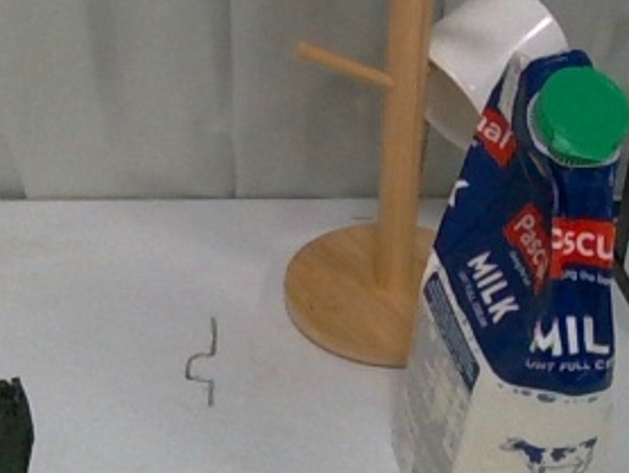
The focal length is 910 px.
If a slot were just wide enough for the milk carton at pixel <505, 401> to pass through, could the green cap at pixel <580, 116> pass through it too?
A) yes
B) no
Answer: A)
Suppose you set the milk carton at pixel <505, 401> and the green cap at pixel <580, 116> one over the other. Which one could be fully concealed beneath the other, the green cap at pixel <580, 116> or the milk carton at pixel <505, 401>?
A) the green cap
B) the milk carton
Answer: A)
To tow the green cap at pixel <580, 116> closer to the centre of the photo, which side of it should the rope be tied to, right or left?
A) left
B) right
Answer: A)
